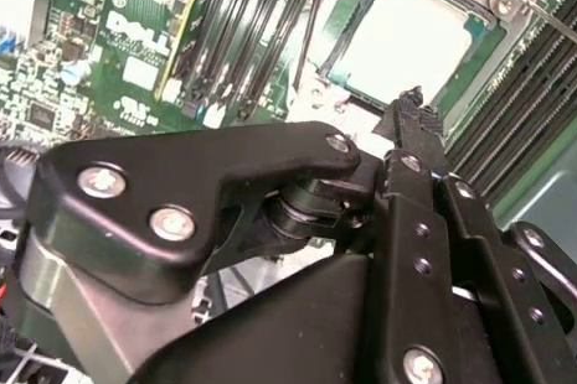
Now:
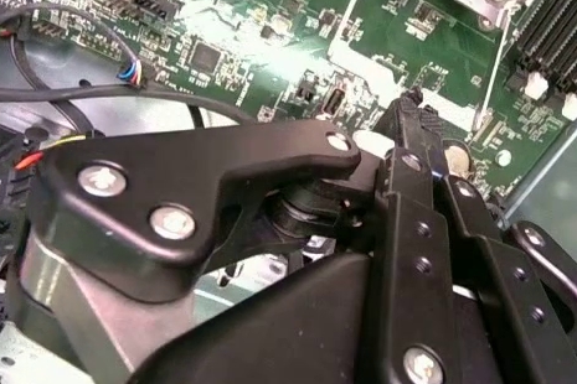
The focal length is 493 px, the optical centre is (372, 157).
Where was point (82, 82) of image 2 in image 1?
hidden
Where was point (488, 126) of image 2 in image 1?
hidden
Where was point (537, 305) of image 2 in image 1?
on the gripper
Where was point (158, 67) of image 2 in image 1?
hidden
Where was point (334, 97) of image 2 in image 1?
hidden
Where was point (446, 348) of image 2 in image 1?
on the gripper
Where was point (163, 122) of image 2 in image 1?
hidden
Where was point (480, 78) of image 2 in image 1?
hidden
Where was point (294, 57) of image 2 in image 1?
hidden
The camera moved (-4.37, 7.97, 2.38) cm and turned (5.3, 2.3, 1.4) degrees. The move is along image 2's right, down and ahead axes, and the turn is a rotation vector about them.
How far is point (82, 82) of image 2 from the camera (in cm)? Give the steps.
In image 1: hidden, so can't triangulate
Depth by eye ~ 23.5 cm
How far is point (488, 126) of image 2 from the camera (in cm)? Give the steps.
In image 1: hidden, so can't triangulate
Depth by eye ~ 23.5 cm
